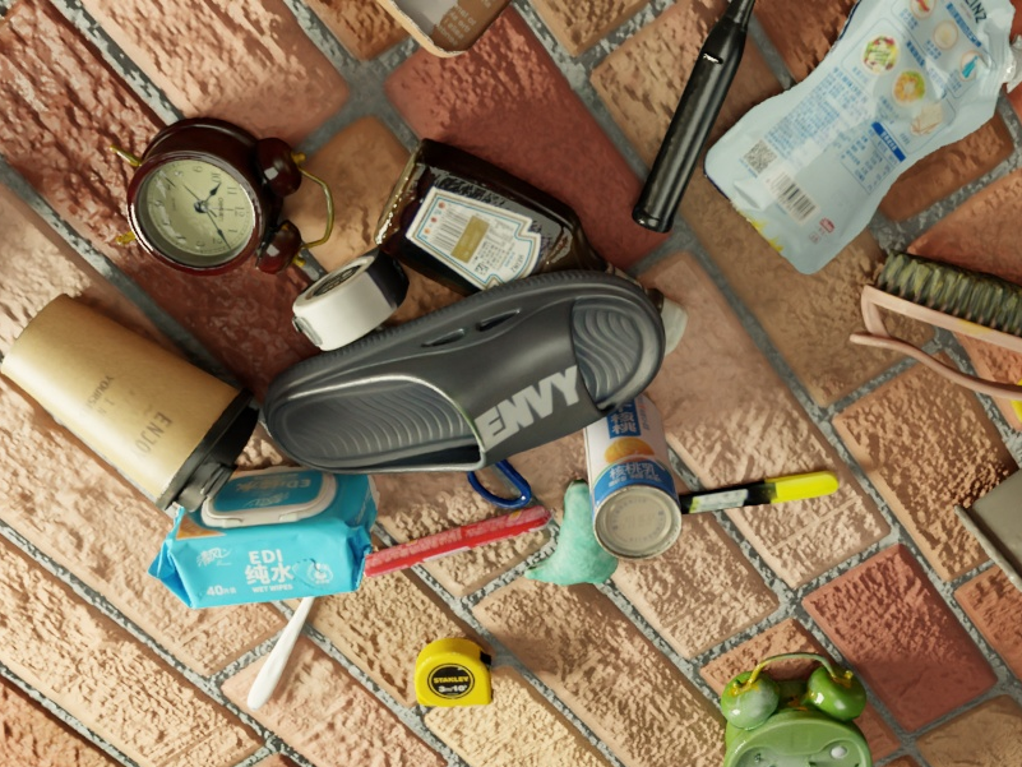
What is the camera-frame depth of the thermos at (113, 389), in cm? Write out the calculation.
Edge pixels: (11, 345), (234, 467)
True span parallel to the image plane ≈ 15.8 cm
Apparent span = √((234 − 11)² + (467 − 345)²) = 254 px
Focal length ≈ 1170 px
Depth = focal length × true span / apparent span = 1170 × 15.8 / 254 = 72.8 cm
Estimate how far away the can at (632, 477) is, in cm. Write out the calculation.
Edge pixels: (628, 402), (647, 558)
True span parallel to the image plane ≈ 10.0 cm
Apparent span = √((647 − 628)² + (558 − 402)²) = 157 px
Depth = focal length × true span / apparent span = 1170 × 10.0 / 157 = 74.5 cm
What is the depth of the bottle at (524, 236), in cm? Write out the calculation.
Edge pixels: (393, 187), (683, 333)
True span parallel to the image plane ≈ 19.9 cm
Apparent span = √((683 − 393)² + (333 − 187)²) = 325 px
Depth = focal length × true span / apparent span = 1170 × 19.9 / 325 = 71.6 cm
